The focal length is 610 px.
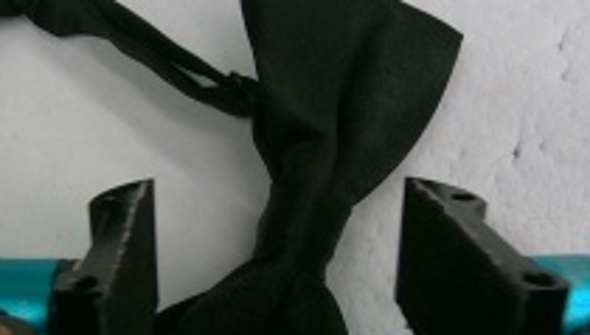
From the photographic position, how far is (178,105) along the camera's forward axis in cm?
13.9

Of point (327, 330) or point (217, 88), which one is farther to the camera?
point (217, 88)

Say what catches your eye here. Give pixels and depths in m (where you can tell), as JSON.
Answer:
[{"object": "black bow tie", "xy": [296, 302]}, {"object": "thin knotted strap", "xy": [46, 1], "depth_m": 0.140}]

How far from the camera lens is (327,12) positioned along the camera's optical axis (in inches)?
4.52

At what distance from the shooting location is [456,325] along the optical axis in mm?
85

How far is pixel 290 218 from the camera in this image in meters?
0.102

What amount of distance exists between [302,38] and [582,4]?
72 mm

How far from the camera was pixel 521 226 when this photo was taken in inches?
5.21

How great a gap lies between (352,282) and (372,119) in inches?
1.46

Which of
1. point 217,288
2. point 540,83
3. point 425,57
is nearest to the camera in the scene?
point 217,288

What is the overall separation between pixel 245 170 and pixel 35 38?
6.2 cm

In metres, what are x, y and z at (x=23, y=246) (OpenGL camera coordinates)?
(-0.060, -0.017, -0.129)

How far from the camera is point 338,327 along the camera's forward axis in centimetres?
9.9

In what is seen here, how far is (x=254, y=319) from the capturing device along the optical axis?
96 mm

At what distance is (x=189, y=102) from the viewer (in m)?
0.140

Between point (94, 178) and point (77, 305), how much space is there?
0.073 metres

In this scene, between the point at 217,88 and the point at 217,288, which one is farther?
the point at 217,88

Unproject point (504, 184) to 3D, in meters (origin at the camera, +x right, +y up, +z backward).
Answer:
(0.043, -0.004, -0.135)
